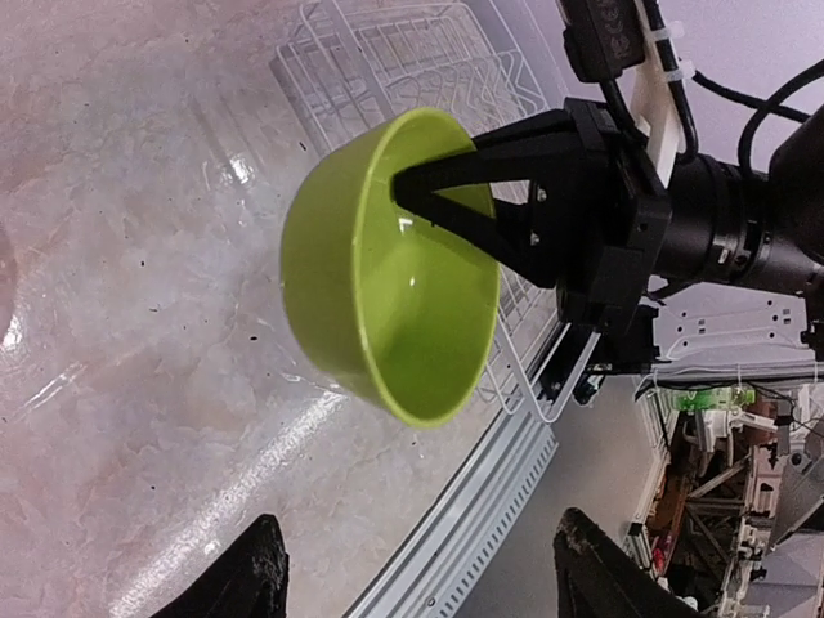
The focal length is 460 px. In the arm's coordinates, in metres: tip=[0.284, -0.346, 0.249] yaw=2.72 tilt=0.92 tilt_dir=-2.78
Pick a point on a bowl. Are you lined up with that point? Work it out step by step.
Bowl: at (390, 296)
Going straight down, the gripper lands at: (173, 427)
Gap right in the image ≈ 0.071 m
Gap up in the image ≈ 0.074 m
Image right, in the arm's axes = (cos(yaw), sin(yaw)) = (cos(2.72), sin(2.72)) = (-0.912, 0.409)
Image up, in the arm's axes = (-sin(yaw), cos(yaw)) = (-0.409, -0.912)
Move = gap right × image right + gap up × image up = 0.071 × (-0.912, 0.409) + 0.074 × (-0.409, -0.912) = (-0.095, -0.038) m
Goal = tip + move = (0.284, -0.346) + (-0.095, -0.038) = (0.189, -0.384) m
Distance to move = √((-0.095)² + (-0.038)²) = 0.102 m
Lined up (within 0.02 m)? 0.102 ≥ 0.02, so no
